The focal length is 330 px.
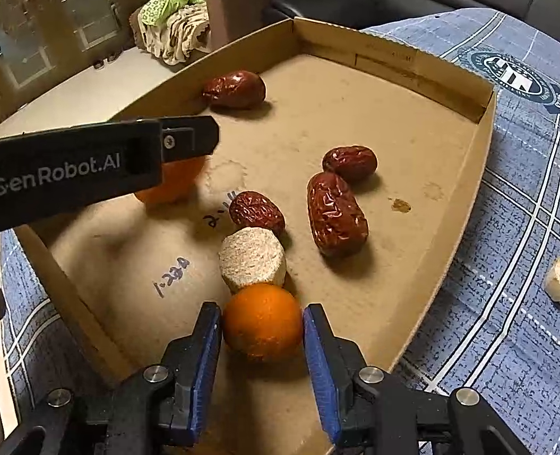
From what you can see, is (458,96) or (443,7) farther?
(443,7)

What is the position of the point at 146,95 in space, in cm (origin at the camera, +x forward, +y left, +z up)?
(20.2, 9.3, 9.3)

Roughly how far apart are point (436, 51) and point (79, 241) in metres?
0.41

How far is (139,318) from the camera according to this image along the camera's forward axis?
0.14m

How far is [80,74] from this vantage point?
7.765 ft

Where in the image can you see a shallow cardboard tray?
(482,137)

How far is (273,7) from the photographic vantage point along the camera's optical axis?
1.22 m

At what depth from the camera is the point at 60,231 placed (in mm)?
178

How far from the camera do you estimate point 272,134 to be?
21.9cm

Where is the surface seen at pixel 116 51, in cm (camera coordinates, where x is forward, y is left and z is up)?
(257.6, 158.0, 174.0)

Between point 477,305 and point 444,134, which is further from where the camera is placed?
point 444,134

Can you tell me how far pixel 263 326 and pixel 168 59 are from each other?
7.333 ft

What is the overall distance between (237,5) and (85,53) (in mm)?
2142

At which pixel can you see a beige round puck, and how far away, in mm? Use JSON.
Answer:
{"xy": [252, 259], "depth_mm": 137}

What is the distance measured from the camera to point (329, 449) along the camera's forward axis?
8.3 centimetres

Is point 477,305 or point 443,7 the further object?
point 443,7

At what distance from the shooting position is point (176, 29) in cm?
159.1

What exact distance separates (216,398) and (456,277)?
13.5 centimetres

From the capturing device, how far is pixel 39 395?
11.5 cm
